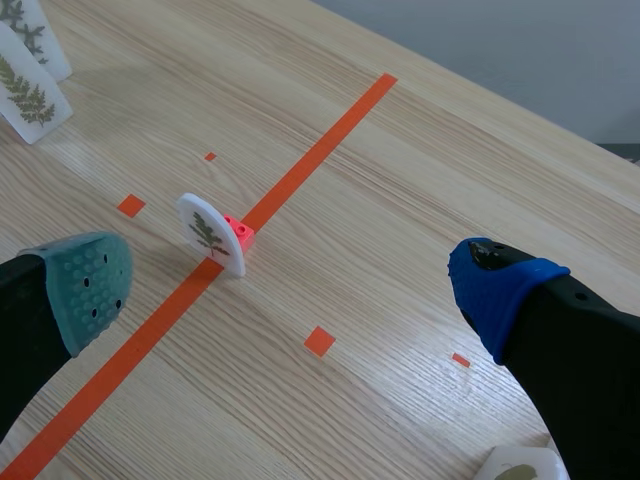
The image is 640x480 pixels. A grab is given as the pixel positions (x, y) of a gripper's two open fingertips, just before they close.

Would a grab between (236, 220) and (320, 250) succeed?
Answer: No

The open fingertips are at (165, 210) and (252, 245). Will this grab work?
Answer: Yes

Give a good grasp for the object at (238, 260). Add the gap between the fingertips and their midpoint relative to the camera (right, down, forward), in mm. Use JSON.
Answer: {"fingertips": [[163, 200], [255, 255]], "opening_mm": 86, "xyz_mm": [-89, -8, 297]}

